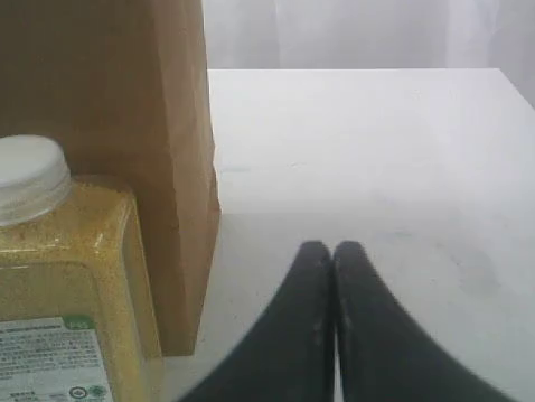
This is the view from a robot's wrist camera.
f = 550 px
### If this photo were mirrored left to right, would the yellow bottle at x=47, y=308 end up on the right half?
yes

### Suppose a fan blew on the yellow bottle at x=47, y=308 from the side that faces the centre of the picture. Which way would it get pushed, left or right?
left

